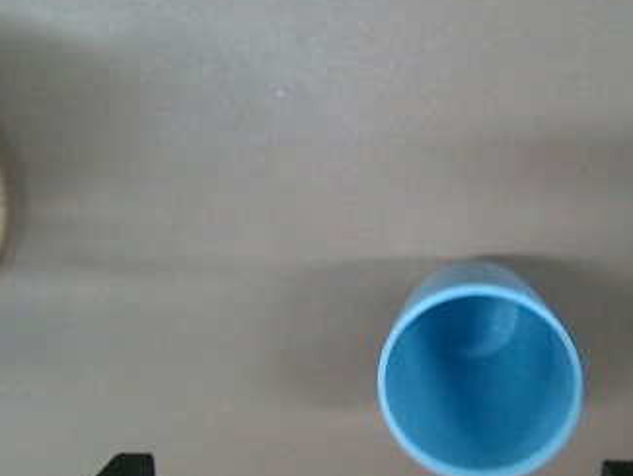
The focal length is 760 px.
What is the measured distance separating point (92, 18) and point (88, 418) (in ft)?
0.694

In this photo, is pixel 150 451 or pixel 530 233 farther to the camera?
pixel 150 451

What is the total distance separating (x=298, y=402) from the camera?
41.2 cm

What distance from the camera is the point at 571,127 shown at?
0.360 m

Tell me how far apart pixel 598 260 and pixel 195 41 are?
0.230m

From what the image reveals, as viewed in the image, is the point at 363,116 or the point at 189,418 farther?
the point at 189,418

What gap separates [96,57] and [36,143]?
5.5 cm

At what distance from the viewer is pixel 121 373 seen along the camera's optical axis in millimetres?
425

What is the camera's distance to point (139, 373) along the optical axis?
42.4 centimetres

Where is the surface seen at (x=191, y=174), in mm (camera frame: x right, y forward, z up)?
(-62, 397, 33)

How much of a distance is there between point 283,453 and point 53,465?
12.9 centimetres

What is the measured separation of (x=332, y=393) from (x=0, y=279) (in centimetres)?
18.5

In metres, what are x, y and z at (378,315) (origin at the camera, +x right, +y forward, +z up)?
(0.033, 0.395, -0.040)

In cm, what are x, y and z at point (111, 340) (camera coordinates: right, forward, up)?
(-10.7, 42.2, -5.4)

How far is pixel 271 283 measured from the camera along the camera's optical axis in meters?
0.401

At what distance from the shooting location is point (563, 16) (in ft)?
1.150

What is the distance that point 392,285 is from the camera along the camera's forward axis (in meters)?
0.391

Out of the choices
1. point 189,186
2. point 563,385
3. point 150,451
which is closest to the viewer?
point 563,385

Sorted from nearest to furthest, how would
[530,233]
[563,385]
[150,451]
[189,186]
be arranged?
[563,385] < [530,233] < [189,186] < [150,451]

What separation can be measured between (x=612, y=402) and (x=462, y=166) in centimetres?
14.9

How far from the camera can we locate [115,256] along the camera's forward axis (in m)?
0.413

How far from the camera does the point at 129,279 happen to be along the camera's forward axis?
414 mm
